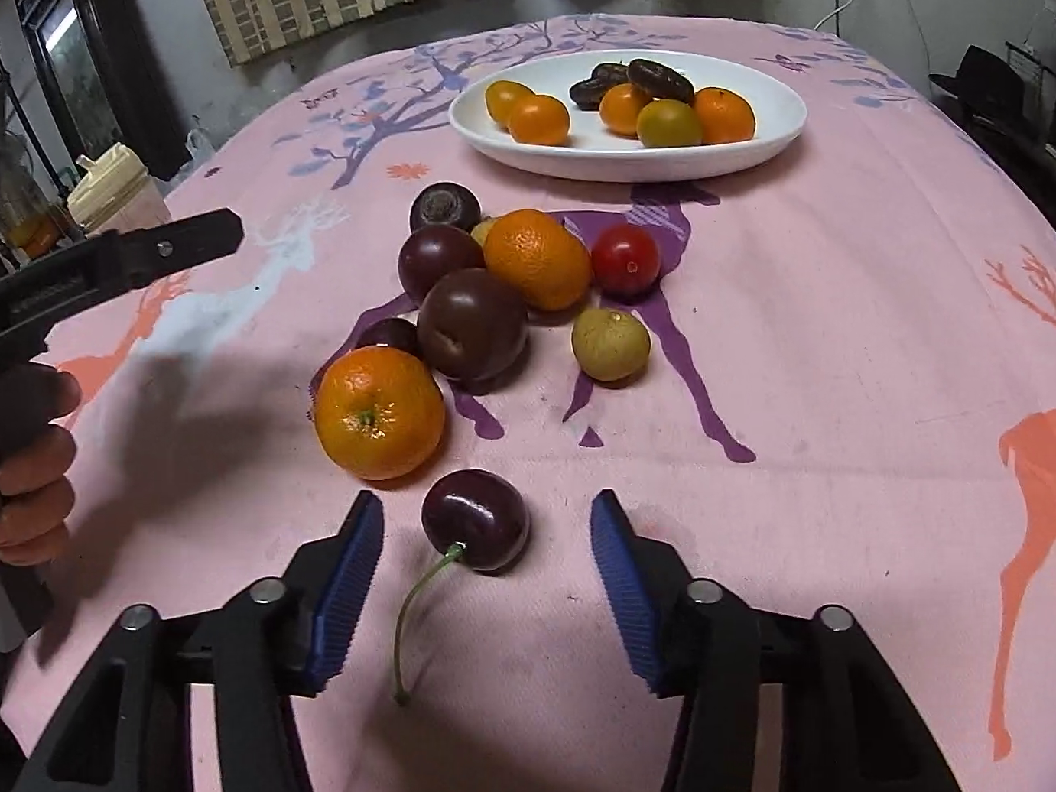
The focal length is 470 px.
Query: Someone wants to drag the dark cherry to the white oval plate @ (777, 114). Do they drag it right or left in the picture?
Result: Right.
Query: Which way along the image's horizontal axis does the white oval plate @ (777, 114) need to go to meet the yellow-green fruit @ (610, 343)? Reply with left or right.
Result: Left.
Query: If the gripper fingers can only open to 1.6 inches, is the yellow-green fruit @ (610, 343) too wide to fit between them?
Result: No.
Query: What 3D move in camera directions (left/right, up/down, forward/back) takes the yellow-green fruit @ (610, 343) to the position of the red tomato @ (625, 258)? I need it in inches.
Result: Right 0.5 inches, up 1.4 inches and forward 0.9 inches.
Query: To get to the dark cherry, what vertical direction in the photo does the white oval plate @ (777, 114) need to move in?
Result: Down.
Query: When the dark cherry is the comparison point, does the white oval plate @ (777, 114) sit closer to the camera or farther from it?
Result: Farther.
